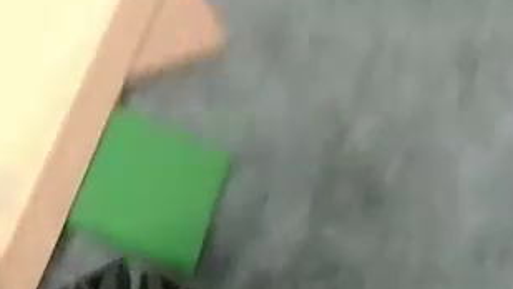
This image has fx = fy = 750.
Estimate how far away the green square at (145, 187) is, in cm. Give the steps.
Physical size ~ 3.5 cm
Opposite edges: (90, 166), (213, 215)
Size in the image = sqrt((213 - 90)**2 + (215 - 166)**2) = 132 px
Depth = focal length * physical size / size in the image = 750 * 3.5 / 132 = 19.9 cm
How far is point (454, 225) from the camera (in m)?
0.230
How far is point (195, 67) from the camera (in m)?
0.222
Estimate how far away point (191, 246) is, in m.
0.193
